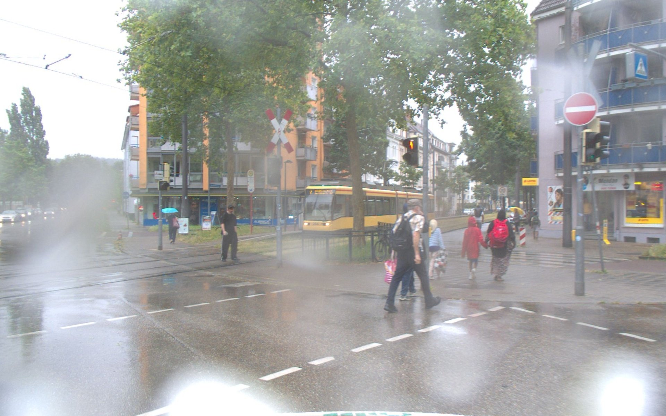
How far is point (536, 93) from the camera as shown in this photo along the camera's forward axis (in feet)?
35.6

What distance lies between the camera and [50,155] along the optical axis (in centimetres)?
3200

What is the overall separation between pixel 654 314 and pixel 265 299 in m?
6.36

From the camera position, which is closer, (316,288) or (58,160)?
(316,288)

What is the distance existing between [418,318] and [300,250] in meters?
15.1

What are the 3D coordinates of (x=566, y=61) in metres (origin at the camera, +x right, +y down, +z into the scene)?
(4.29, -2.56, 10.55)

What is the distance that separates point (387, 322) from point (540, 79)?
5.27 meters

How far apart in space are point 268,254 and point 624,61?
14102 millimetres

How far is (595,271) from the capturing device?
45.6 feet

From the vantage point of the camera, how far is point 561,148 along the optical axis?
1064 centimetres

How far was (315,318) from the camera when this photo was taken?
326 inches

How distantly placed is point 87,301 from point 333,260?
21302 millimetres

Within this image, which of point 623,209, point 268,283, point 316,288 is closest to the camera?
point 316,288

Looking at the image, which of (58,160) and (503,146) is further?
(58,160)

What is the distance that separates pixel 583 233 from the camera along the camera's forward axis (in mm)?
29862

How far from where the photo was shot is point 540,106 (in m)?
10.8

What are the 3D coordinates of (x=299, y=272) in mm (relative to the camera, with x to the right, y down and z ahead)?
(-1046, 1748, 15176)

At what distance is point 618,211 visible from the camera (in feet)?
93.0

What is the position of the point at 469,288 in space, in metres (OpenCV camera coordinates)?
(2.70, 1.64, 11.50)

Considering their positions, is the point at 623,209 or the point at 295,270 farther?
the point at 623,209

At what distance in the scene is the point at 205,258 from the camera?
65.0ft

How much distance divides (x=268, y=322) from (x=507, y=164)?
5750mm

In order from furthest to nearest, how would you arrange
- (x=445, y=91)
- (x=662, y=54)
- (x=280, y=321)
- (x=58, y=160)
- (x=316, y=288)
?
(x=58, y=160)
(x=445, y=91)
(x=316, y=288)
(x=662, y=54)
(x=280, y=321)
